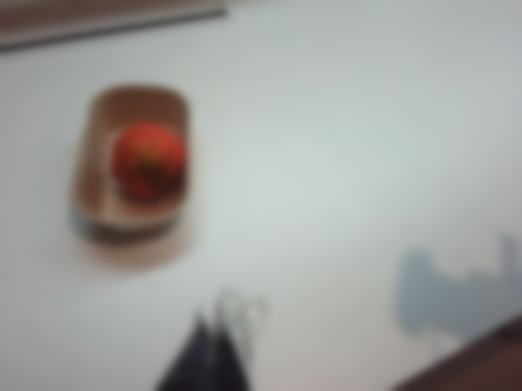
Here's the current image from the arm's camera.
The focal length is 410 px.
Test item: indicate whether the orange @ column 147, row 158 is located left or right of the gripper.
Left
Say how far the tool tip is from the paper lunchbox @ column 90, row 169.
0.371 meters
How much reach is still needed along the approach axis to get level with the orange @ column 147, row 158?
0.291 meters
